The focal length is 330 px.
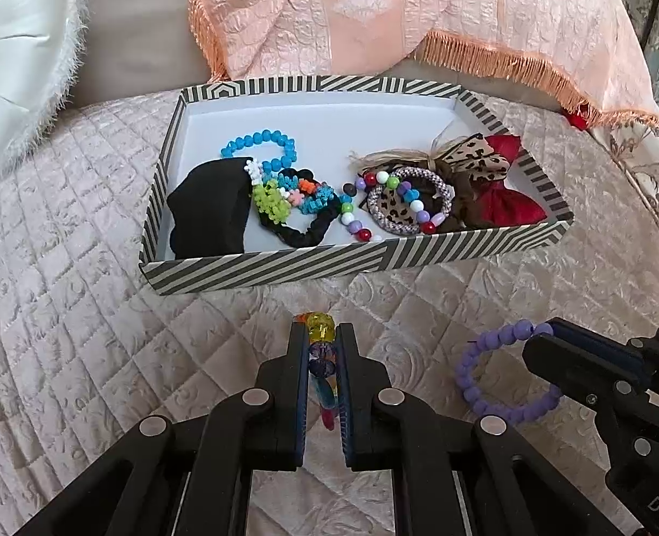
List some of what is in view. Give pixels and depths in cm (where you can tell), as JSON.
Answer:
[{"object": "purple bead bracelet", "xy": [491, 377]}, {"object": "quilted bedspread", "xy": [27, 334]}, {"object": "black scrunchie", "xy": [210, 215], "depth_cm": 18.4}, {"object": "leopard bow", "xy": [474, 161], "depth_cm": 25.1}, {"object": "blue bead bracelet", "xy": [264, 145]}, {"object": "striped tray", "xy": [270, 269], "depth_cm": 19.1}]

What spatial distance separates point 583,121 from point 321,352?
2.264 feet

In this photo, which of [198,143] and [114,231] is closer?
[114,231]

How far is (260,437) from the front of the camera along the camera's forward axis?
0.233ft

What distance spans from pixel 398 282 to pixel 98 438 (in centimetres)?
21.3

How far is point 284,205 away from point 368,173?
0.235 feet

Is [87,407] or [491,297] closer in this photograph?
[87,407]

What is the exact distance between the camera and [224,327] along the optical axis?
0.622 ft

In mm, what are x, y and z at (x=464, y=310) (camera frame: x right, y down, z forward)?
(91, 29, 210)

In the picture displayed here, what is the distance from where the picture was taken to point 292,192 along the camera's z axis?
23.5 centimetres

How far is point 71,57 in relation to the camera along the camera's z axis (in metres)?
0.242

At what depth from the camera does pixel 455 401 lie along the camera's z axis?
0.173m

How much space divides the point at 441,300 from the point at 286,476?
14.5cm

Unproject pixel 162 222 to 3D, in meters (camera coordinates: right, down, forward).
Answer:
(-0.117, -0.031, 0.212)

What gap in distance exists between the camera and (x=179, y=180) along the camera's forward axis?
10.00 inches

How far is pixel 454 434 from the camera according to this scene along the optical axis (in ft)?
0.233

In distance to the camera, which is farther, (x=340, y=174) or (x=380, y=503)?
(x=340, y=174)

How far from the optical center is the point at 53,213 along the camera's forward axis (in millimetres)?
230
